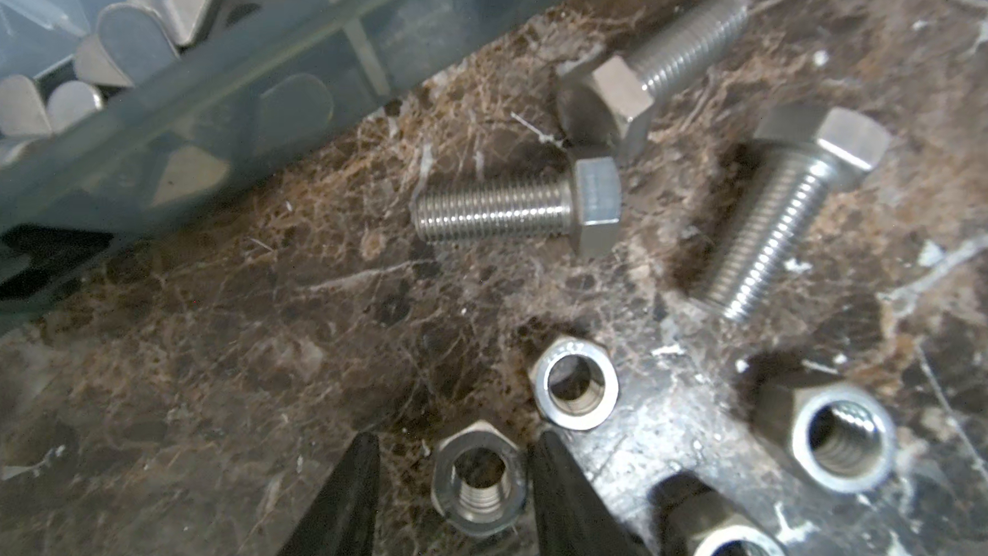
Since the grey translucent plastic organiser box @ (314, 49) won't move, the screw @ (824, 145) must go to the left in the image to meet it.
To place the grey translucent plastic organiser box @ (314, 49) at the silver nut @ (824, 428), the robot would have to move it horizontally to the right in the image.
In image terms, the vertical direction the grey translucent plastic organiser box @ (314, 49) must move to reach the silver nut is down.
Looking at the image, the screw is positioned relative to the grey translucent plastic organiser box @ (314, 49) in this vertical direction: down.
